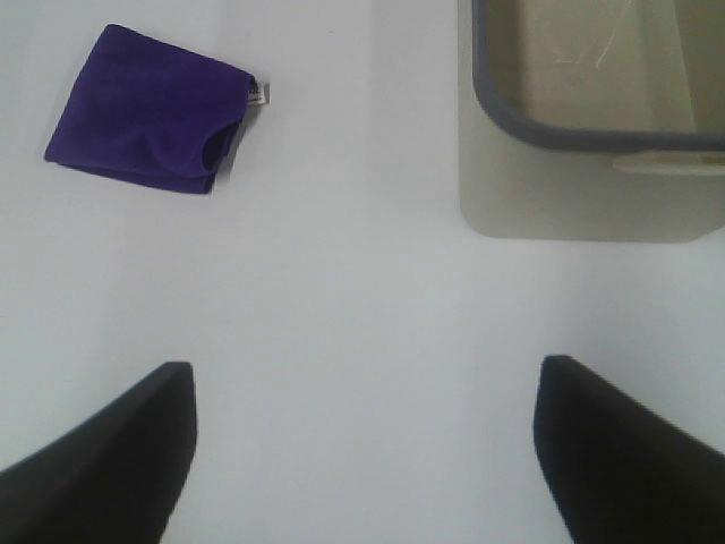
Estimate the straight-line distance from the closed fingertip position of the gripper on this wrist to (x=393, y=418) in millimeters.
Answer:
348

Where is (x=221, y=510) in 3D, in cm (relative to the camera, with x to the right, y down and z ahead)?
(-10.7, 19.6, 43.4)

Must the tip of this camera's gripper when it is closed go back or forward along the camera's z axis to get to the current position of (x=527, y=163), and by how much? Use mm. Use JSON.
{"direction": "forward", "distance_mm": 219}

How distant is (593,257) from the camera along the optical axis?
0.492m

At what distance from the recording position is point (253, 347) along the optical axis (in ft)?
1.552

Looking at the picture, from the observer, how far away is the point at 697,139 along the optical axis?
11.61 inches

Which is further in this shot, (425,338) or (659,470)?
(425,338)

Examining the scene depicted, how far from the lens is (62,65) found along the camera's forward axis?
1.856 feet

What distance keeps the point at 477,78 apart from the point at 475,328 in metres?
0.224

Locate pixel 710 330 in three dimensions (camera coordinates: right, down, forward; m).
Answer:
(0.286, 0.064, 0.471)

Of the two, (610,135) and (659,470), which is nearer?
(659,470)

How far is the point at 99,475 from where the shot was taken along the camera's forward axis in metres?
0.080

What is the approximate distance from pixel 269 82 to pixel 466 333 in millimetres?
305

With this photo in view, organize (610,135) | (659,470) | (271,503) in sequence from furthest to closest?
(271,503)
(610,135)
(659,470)

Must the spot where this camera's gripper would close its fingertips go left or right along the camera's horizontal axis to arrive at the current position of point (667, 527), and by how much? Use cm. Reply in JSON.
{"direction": "right", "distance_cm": 3.9}

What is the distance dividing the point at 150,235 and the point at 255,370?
156mm

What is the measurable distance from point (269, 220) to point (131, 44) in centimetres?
22.3

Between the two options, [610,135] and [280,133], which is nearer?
[610,135]

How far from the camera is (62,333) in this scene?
1.576ft

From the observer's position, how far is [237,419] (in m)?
0.455

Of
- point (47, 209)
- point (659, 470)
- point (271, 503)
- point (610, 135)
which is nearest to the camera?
point (659, 470)

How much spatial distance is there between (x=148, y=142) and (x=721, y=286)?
0.518 metres

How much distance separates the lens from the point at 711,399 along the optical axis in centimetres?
45.4

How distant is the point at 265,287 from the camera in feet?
1.606

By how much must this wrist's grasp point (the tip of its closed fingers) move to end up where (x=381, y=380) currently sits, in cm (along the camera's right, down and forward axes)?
(1.5, 7.3, 34.2)

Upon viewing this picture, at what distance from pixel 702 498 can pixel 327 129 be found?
0.497 meters

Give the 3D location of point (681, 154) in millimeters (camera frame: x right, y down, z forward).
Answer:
(170, -52, 306)
